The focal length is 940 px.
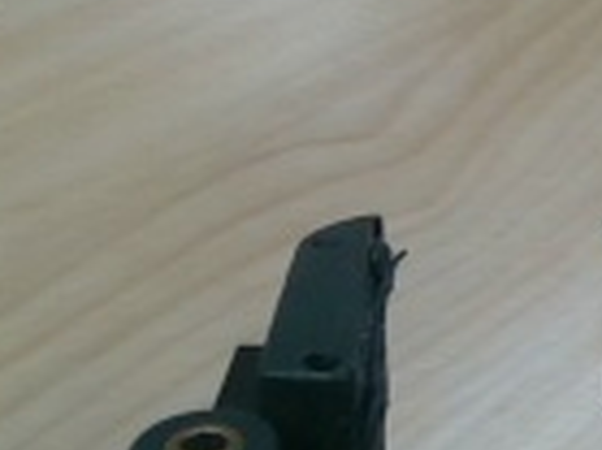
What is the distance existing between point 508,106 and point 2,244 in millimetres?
124

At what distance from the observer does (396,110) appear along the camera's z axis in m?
0.234

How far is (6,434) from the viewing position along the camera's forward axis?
7.49 inches

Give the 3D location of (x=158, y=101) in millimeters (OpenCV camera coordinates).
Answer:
(-35, -31, 240)

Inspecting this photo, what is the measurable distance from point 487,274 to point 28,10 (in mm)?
144

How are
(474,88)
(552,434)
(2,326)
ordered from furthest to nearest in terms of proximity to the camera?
(474,88)
(2,326)
(552,434)

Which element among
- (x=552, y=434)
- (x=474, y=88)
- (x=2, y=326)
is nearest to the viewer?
(x=552, y=434)

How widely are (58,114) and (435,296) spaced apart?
10.5 cm

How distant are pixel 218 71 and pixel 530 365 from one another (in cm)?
11.1

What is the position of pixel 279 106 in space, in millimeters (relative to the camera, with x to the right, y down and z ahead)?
(-5, -30, 237)

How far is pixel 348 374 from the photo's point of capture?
0.244 ft

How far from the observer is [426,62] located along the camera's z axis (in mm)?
242

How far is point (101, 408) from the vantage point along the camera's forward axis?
192 mm

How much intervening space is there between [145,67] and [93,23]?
2.2cm

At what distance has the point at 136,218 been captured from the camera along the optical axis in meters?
0.219

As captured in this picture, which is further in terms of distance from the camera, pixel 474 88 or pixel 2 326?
pixel 474 88

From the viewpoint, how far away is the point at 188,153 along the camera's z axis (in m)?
0.229

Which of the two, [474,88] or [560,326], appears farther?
[474,88]

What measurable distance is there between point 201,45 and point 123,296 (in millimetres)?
77

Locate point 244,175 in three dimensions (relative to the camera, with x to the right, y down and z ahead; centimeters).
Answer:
(-1.3, -1.2, 22.4)

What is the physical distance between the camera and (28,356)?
0.200m

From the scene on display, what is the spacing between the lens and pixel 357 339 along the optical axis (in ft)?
0.261
